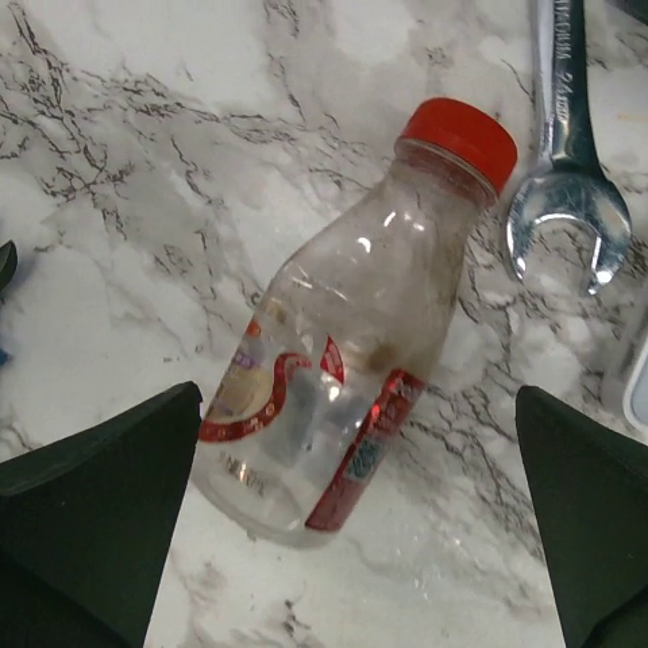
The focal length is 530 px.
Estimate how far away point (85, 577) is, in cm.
9.2
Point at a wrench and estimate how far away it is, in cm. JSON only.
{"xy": [567, 188], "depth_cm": 19.7}
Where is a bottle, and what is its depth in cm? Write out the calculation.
Location: (332, 363)
Endpoints: (243, 526), (471, 106)
Size in pixels = sqrt((471 - 243)^2 + (526 - 106)^2) = 478 px
Physical size: about 14.6 cm
Depth = focal length * physical size / size in pixels = 530 * 14.6 / 478 = 16.2 cm
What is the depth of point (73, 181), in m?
0.209
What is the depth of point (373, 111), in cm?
20.3
